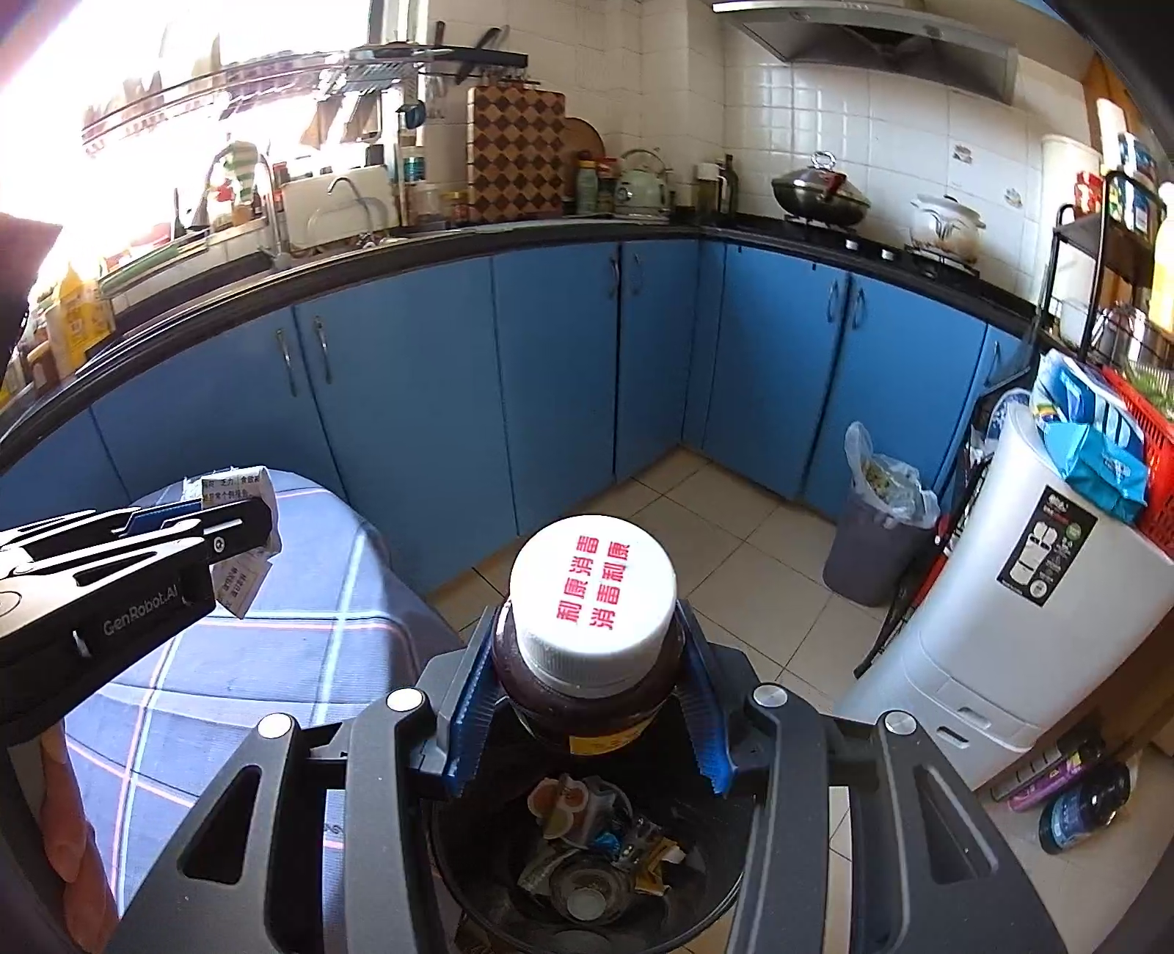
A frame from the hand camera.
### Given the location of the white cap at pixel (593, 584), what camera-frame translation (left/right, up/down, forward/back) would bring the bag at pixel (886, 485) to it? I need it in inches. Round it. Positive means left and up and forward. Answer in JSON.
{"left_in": 28, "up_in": -2, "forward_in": -33}

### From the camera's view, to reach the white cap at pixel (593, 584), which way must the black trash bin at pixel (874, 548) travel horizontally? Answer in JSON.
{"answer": "left"}

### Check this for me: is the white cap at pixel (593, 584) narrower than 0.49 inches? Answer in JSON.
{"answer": false}

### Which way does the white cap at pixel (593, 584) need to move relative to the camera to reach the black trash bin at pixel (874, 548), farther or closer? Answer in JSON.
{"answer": "farther"}

